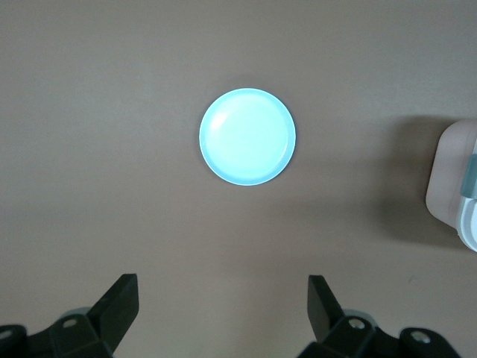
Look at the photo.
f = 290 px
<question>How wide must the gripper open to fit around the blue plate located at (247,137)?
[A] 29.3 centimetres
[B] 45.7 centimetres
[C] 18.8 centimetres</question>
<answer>[C]</answer>
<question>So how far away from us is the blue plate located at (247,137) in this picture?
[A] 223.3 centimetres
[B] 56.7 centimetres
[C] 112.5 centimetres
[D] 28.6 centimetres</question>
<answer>[B]</answer>
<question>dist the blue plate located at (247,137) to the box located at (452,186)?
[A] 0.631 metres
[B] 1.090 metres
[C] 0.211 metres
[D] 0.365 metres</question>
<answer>[D]</answer>
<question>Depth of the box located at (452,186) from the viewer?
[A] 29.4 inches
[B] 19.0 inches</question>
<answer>[B]</answer>
